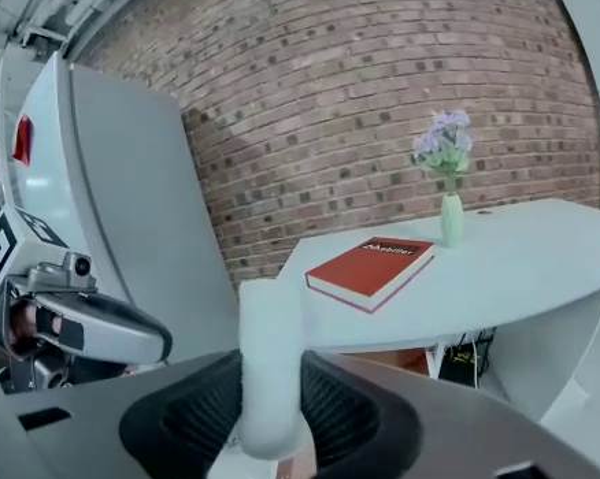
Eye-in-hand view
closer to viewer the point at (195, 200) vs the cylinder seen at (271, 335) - The cylinder seen at (271, 335).
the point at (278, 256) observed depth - 100 cm.
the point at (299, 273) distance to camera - 60 cm.
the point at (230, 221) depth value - 99 cm.
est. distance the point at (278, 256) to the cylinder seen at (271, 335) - 92 cm.
